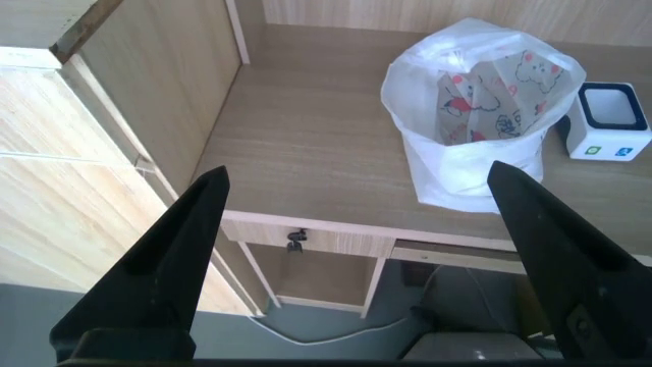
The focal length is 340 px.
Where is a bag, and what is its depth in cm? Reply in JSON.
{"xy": [481, 86], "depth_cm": 60.0}
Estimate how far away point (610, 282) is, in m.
0.076
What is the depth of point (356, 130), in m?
0.562
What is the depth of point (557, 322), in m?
0.092
